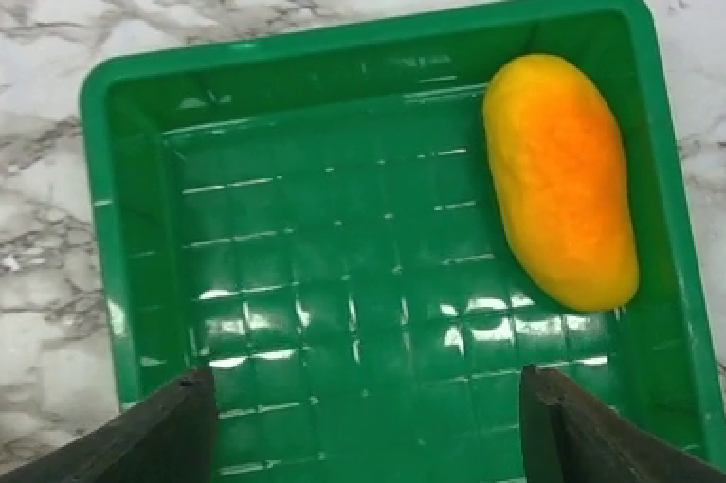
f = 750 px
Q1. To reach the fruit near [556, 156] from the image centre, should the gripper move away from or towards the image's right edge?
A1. towards

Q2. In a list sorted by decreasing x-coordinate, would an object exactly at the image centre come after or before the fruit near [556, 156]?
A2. after

